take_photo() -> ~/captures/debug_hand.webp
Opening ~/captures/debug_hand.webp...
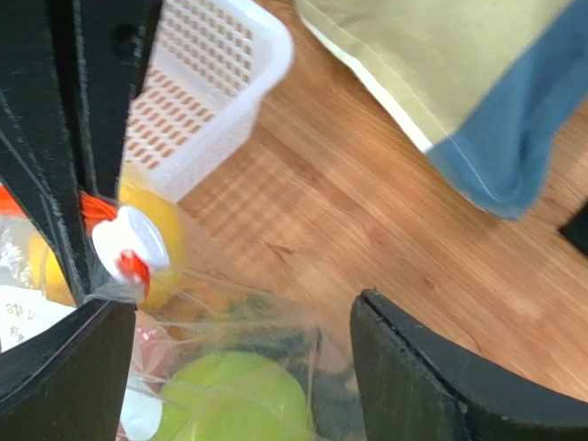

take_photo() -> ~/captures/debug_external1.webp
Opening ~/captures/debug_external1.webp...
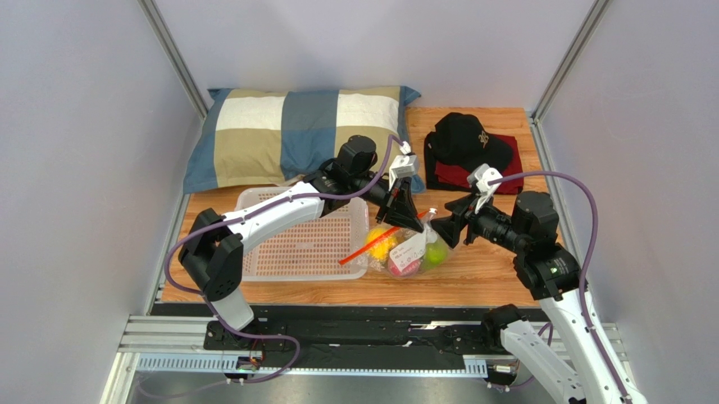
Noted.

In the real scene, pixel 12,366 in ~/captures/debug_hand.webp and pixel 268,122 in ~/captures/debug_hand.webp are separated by 16.4 in, point to point.
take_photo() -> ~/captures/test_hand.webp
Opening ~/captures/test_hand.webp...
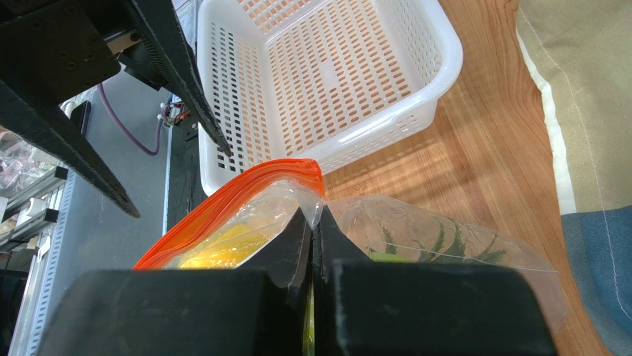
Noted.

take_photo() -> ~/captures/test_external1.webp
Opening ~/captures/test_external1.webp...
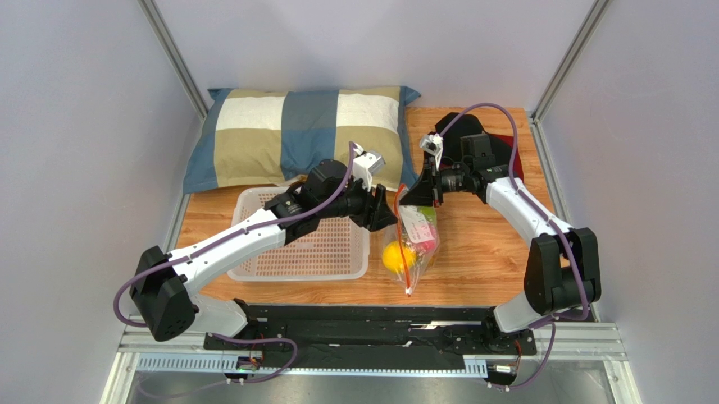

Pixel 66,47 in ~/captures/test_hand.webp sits 5.9 in from the camera.
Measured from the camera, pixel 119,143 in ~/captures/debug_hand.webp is 5.8 in away.
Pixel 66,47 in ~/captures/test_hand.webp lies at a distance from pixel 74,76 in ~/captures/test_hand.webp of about 0.7 in.
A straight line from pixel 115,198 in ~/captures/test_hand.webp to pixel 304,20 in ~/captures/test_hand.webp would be 17.0 in long.
